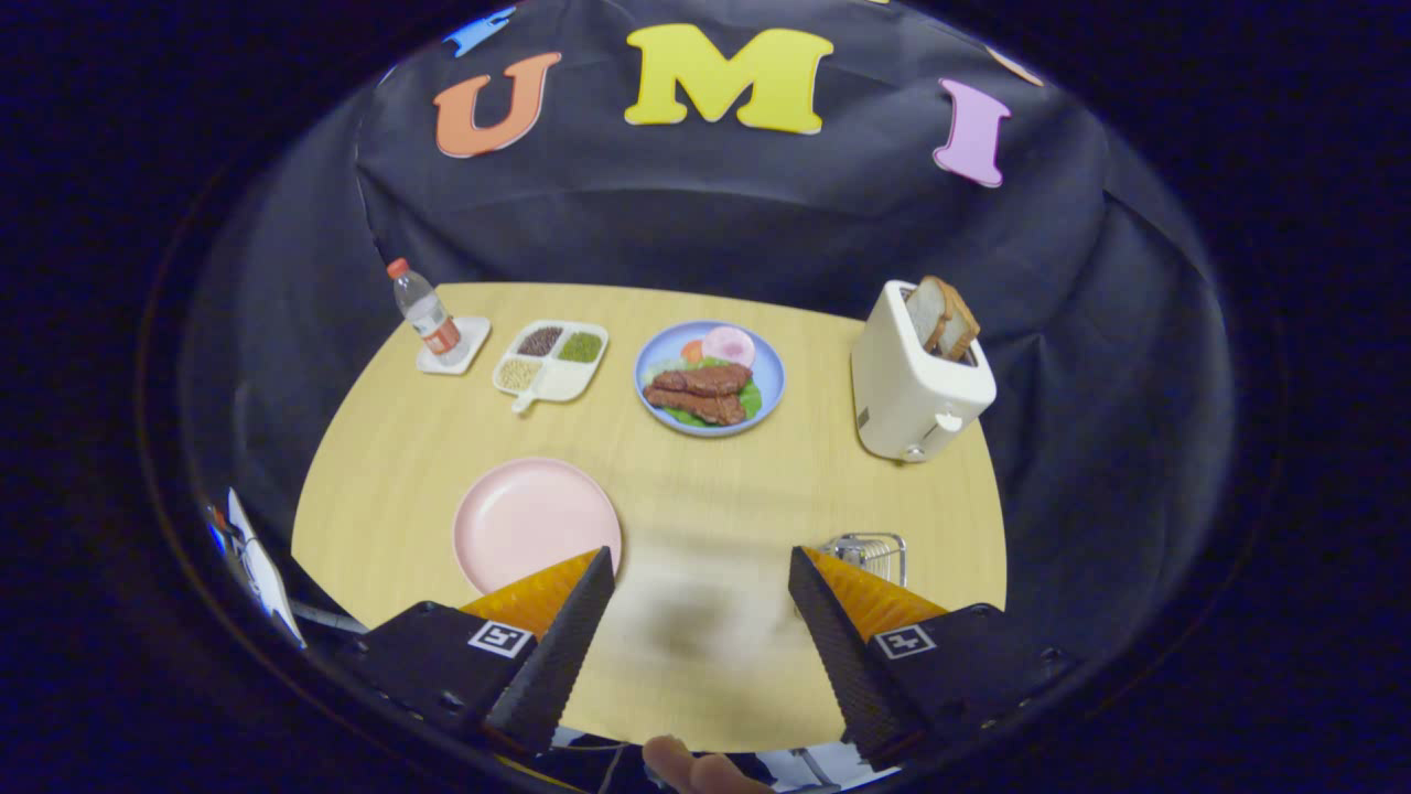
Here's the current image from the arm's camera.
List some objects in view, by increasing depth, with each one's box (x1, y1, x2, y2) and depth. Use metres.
white toaster: [851, 280, 997, 462], 0.344 m
bread slice: [905, 276, 980, 362], 0.349 m
pink plate: [452, 458, 621, 594], 0.350 m
cooked steak: [644, 385, 746, 426], 0.428 m
cooked steak: [651, 363, 752, 397], 0.455 m
white divided dish: [492, 320, 608, 401], 0.471 m
blue plate: [633, 320, 785, 437], 0.506 m
white divided dish: [417, 316, 491, 375], 0.527 m

